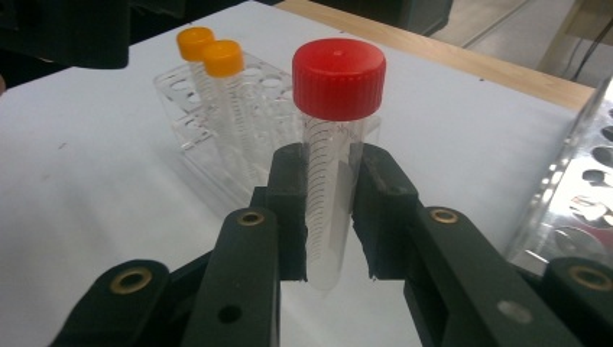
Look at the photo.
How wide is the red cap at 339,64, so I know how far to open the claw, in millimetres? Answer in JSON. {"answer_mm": 19}
